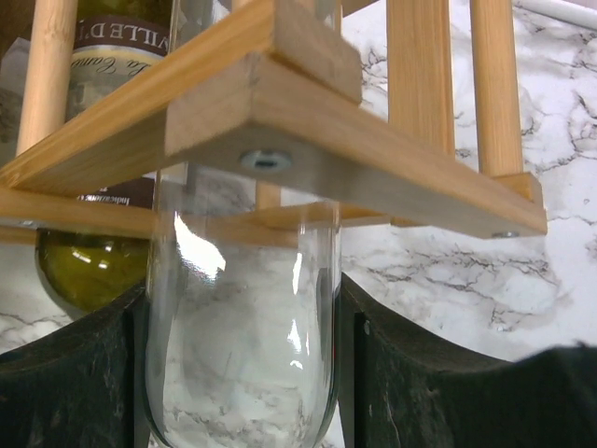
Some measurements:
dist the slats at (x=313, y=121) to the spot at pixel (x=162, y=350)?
I'd say 0.078 meters.

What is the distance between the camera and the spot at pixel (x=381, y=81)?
I'd say 0.309 meters.

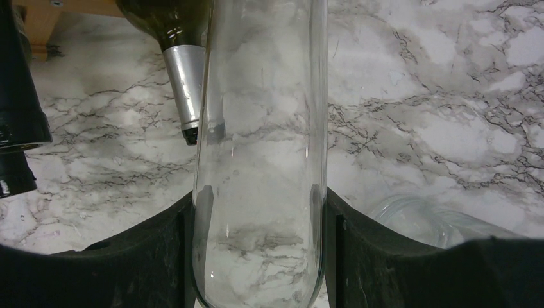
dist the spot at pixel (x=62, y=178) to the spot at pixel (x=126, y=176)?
I'd say 0.065 meters.

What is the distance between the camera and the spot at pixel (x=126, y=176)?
I'd say 0.285 meters.

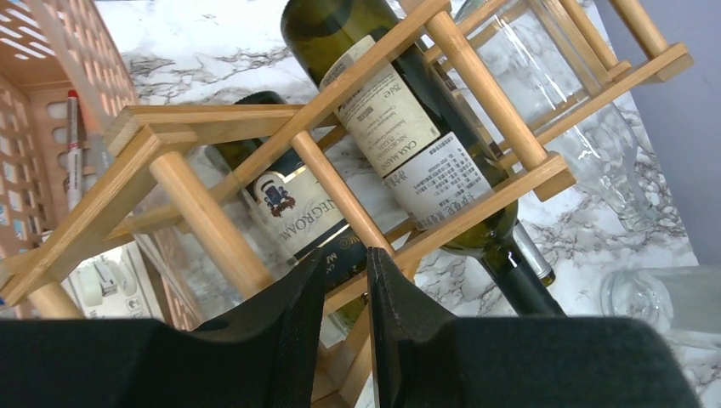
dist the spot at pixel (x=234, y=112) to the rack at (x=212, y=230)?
I'd say 0.065 meters.

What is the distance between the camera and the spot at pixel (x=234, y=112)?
I'd say 0.171 meters.

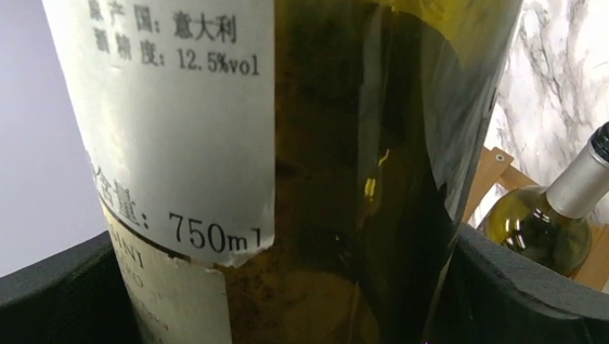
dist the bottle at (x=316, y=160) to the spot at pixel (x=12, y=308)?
I'd say 0.052 meters.

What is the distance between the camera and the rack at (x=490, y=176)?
I'd say 0.390 meters.

